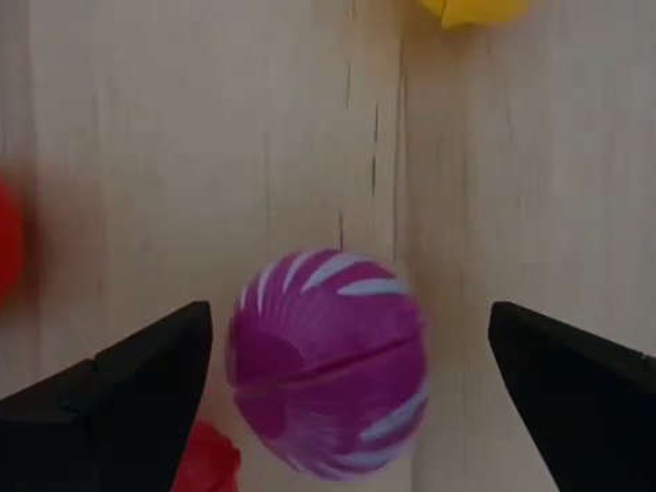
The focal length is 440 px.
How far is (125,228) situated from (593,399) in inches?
4.80

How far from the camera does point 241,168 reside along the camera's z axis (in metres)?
0.13

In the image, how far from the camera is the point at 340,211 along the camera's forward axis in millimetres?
134

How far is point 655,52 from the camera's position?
141mm

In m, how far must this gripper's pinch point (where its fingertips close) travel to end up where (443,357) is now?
0.04

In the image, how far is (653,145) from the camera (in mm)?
142

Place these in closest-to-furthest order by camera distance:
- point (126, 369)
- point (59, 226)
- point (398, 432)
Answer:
point (126, 369) → point (398, 432) → point (59, 226)

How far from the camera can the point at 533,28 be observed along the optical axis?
0.452 ft

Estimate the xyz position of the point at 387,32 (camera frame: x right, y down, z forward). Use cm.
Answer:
(1.8, -6.4, 13.4)

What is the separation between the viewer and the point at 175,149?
13.0cm

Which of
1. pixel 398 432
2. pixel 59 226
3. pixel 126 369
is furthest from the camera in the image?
pixel 59 226

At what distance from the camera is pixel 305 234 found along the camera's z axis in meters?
0.13

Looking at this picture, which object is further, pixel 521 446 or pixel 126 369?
pixel 521 446

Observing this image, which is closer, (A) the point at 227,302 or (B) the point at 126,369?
(B) the point at 126,369

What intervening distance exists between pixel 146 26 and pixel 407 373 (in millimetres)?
120

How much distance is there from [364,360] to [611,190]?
0.11 m

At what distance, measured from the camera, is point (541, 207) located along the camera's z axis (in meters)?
0.14

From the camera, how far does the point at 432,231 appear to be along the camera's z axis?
13.7cm

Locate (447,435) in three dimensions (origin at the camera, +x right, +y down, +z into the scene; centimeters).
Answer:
(3.7, 5.9, 13.9)

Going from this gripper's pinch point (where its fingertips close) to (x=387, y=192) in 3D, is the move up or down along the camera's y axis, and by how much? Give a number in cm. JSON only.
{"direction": "up", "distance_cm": 3.7}

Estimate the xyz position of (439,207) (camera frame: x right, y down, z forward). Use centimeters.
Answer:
(3.4, -1.2, 13.7)

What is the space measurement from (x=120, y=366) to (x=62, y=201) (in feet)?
0.26

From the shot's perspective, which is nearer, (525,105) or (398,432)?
(398,432)

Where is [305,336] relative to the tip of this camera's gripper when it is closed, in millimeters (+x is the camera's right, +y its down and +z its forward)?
(-11, -2, -20)

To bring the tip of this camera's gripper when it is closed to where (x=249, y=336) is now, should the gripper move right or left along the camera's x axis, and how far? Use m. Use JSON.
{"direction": "left", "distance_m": 0.024}

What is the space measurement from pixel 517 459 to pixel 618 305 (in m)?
0.06

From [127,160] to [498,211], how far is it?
11.3 cm
